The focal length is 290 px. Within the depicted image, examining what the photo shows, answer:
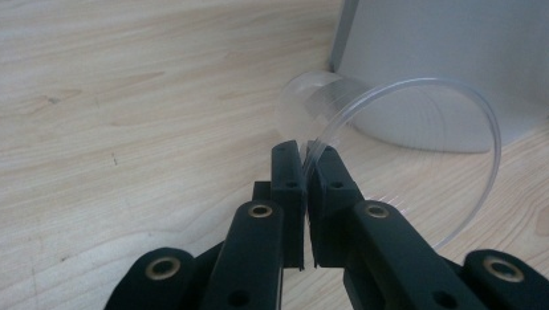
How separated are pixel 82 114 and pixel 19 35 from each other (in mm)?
142

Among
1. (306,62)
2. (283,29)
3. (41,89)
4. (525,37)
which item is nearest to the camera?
(525,37)

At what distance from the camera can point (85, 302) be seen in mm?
154

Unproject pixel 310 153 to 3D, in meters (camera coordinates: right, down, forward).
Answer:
(0.013, -0.001, 0.100)

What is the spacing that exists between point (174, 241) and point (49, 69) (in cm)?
21.2

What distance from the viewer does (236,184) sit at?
0.210 m

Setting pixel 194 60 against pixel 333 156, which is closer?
pixel 333 156

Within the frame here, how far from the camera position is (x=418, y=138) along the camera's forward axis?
23.8cm

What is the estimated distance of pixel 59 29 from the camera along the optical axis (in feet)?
0.986

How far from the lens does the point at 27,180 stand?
193mm

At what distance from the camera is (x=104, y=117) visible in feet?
0.769

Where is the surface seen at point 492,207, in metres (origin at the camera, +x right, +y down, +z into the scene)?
(0.170, 0.041, 0.223)

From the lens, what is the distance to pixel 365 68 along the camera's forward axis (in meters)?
0.226

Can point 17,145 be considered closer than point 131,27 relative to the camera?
Yes

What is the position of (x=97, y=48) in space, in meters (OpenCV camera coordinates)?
(-0.178, -0.108, 0.288)

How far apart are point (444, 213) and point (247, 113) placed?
17.7 cm

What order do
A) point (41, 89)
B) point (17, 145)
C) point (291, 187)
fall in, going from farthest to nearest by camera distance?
1. point (41, 89)
2. point (17, 145)
3. point (291, 187)

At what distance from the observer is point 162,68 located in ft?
0.920

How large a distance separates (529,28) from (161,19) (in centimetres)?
33.7

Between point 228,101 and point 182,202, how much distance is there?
106 millimetres

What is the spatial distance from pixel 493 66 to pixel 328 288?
0.174m

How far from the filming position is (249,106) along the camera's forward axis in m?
0.261

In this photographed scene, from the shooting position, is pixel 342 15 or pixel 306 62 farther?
pixel 306 62
